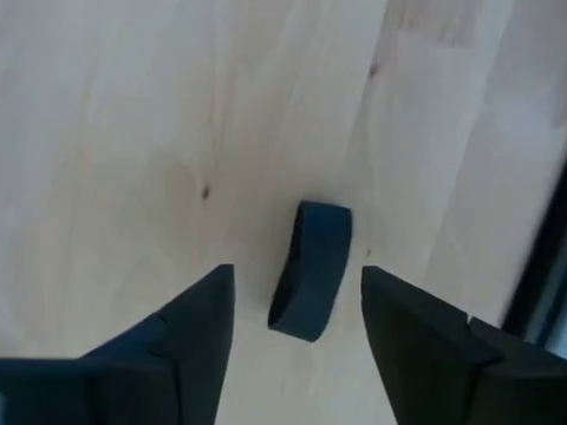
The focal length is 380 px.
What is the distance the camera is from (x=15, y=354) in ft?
0.459

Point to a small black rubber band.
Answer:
(311,270)

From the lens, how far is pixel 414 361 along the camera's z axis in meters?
0.078

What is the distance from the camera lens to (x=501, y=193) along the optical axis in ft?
0.544

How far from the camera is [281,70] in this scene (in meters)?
0.137

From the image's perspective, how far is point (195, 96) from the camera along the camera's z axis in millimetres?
133

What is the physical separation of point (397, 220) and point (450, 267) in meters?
0.034

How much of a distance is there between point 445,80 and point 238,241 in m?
0.100

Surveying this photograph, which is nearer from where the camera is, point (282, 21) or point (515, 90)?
point (282, 21)

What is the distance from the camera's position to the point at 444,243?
16.6cm

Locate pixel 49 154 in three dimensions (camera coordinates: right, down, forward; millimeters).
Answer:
(-82, -21, 127)

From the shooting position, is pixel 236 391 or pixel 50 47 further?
pixel 236 391

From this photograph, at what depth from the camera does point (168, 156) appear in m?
0.136

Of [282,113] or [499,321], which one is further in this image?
[499,321]

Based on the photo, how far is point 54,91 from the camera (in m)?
0.123

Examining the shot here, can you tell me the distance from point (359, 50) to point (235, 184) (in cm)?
6.6

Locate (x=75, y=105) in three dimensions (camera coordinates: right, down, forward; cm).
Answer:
(-7.2, -3.7, 12.5)

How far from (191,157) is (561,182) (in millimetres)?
154
